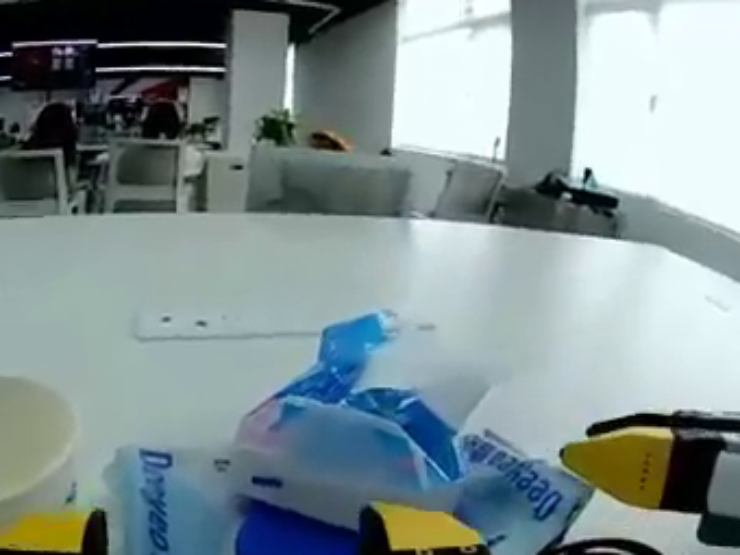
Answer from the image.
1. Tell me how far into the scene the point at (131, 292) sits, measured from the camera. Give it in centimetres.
45.0 centimetres
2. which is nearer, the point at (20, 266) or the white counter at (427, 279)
The point at (20, 266)
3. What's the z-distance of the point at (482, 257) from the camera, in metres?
0.857 metres
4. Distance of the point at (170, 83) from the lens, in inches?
179.4 inches
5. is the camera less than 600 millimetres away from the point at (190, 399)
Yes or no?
Yes
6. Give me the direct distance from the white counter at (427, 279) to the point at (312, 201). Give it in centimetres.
56.5 centimetres
